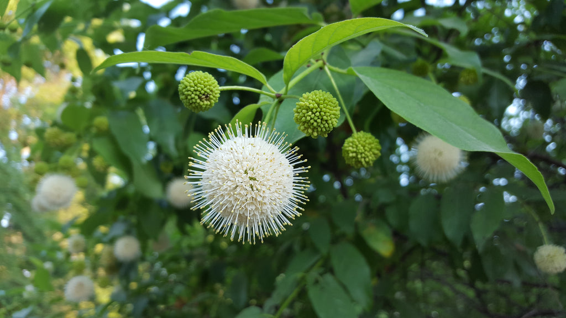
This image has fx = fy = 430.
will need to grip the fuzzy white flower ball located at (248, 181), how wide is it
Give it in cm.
~3.6 cm

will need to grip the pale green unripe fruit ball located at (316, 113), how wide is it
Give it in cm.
~1.3 cm

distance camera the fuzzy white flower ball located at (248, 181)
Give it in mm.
~127 mm

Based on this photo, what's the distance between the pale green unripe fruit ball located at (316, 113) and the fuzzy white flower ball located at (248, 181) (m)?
~0.029 m

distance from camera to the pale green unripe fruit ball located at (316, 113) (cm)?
~11.9 cm

